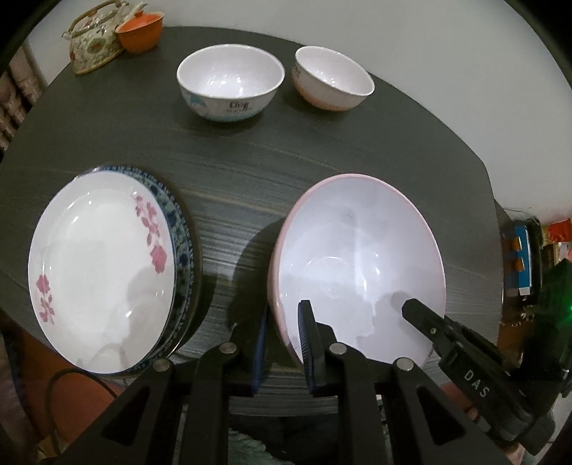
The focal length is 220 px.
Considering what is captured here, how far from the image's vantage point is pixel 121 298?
15.2 centimetres

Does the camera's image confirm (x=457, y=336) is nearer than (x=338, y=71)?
Yes

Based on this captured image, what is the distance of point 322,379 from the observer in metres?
0.06

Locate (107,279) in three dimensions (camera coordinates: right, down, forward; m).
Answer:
(-0.158, 0.030, 0.151)

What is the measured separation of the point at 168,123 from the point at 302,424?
394 mm

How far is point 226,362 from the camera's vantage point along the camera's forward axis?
0.07 m

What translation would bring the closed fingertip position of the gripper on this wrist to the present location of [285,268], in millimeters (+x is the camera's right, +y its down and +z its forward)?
(3, -19, 32)

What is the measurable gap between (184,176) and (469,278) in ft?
1.55

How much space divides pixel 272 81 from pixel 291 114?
0.06 metres

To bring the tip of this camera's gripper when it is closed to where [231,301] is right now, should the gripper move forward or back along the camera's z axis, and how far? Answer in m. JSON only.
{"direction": "forward", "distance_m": 0.060}

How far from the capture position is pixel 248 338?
0.277 feet

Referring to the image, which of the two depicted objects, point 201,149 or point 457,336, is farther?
point 201,149

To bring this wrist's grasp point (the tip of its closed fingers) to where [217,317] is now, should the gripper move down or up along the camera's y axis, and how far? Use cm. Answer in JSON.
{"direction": "down", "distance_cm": 2.9}

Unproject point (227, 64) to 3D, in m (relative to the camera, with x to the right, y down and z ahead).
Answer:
(-0.064, -0.215, 0.190)

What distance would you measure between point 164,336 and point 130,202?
0.12 m

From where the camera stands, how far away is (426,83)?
296mm

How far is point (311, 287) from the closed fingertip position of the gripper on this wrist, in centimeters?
4.9

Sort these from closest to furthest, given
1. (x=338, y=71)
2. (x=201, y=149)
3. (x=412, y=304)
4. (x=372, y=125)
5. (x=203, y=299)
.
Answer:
1. (x=412, y=304)
2. (x=203, y=299)
3. (x=201, y=149)
4. (x=338, y=71)
5. (x=372, y=125)

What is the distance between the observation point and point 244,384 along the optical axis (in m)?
0.06

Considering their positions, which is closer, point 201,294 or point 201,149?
point 201,294

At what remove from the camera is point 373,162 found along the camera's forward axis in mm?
265

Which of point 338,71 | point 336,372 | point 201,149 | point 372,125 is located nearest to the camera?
point 336,372

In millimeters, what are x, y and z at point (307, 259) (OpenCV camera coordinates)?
(20, 10, 176)

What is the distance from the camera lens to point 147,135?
0.19 metres

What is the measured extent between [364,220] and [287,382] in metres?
0.17

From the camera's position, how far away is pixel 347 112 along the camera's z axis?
271mm

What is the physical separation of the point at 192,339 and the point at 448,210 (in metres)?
0.42
